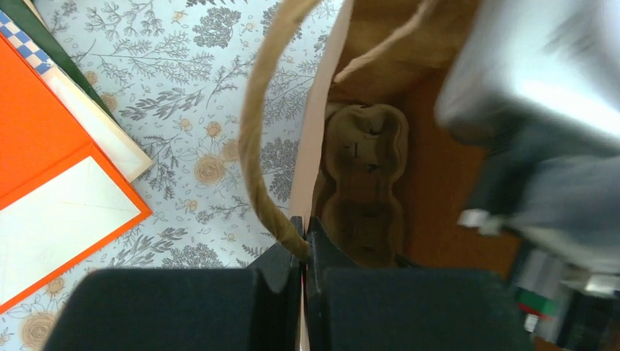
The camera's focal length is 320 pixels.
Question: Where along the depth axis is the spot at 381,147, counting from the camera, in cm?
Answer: Its depth is about 42.6 centimeters.

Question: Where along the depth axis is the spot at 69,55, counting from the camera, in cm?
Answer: Its depth is about 40.8 centimeters.

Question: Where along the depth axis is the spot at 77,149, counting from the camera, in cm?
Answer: Its depth is about 36.9 centimeters.

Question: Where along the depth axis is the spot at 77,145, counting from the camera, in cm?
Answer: Its depth is about 36.8 centimeters.

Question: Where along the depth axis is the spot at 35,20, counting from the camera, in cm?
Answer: Its depth is about 37.6 centimeters.

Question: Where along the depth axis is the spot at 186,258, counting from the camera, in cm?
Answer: Its depth is about 40.8 centimeters.

